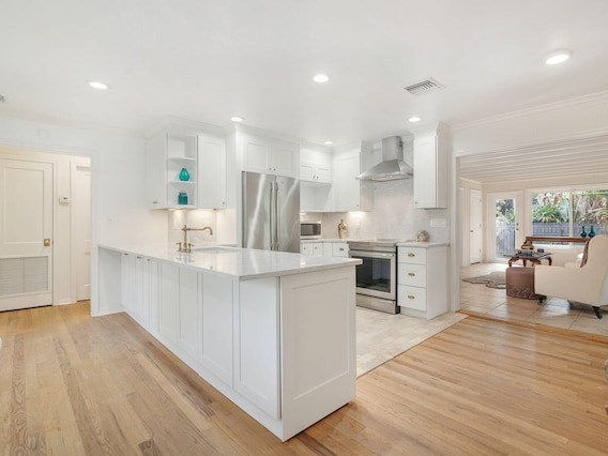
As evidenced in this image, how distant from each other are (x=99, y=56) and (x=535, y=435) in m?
3.80

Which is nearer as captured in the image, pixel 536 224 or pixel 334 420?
pixel 334 420

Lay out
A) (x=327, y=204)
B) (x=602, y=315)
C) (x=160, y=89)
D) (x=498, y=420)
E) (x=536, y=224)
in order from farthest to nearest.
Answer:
(x=536, y=224)
(x=327, y=204)
(x=602, y=315)
(x=160, y=89)
(x=498, y=420)

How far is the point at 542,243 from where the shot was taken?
8.53 metres

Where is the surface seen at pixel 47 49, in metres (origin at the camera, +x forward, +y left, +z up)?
(2.38, 1.85, 1.29)

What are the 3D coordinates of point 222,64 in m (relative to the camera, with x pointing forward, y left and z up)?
(2.57, 0.65, 1.30)

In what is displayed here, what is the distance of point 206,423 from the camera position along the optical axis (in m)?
1.90

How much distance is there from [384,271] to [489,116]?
2291 millimetres

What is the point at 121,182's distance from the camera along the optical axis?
4371mm

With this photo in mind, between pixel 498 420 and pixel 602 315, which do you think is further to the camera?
pixel 602 315

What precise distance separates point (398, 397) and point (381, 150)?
3720 millimetres

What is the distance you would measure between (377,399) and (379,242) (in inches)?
93.8

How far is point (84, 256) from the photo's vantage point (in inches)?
194

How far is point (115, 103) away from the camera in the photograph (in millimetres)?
3382

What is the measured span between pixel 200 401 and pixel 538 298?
494cm

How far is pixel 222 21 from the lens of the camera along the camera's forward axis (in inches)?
79.9

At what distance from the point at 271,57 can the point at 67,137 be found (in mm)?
3031

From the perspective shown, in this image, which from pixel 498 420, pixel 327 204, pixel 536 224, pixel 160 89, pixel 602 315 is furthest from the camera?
pixel 536 224

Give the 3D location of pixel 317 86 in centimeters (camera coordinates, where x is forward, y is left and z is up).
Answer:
(293, -13, 131)

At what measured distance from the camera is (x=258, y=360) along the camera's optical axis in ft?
6.04

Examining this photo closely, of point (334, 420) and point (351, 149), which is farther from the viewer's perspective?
point (351, 149)

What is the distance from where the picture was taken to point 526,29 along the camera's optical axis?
6.67 ft

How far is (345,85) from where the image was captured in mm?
2901
